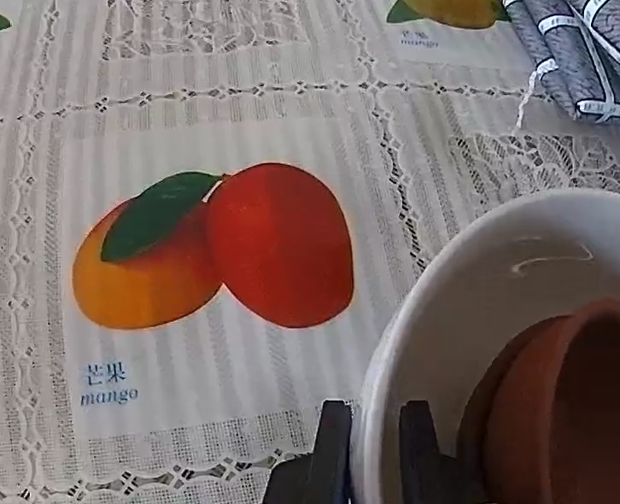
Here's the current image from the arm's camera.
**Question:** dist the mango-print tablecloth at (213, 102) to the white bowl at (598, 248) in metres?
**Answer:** Around 0.130 m.

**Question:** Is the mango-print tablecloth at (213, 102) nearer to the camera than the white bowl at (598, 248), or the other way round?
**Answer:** Should be the white bowl.

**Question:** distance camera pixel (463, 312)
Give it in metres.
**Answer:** Around 0.114 m.

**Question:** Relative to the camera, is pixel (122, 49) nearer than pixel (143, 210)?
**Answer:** No.

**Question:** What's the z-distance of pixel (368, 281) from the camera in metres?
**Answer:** About 0.157 m from the camera.

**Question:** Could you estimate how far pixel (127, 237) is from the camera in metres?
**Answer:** Looks like 0.150 m.

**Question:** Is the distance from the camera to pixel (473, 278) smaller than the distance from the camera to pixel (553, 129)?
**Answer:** Yes.

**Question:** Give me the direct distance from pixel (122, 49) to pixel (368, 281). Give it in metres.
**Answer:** approx 0.124 m

